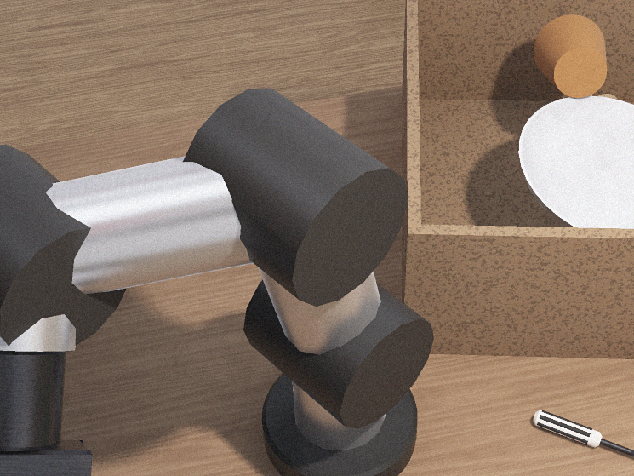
depth at the cup located at (572, 55)	110.8 centimetres
more distant: the bowl located at (596, 163) or the point at (569, 258)	The bowl located at (596, 163)
the screwdriver located at (576, 432) range from camera	101.7 centimetres
distance from camera to the point at (18, 469)	77.0 centimetres
Distance (the screwdriver located at (576, 432), the point at (18, 469))	50.6 centimetres
Distance (the cup located at (572, 55), the bowl located at (596, 163))	11.5 centimetres
Distance (the point at (599, 226), the point at (362, 161))	44.1 centimetres
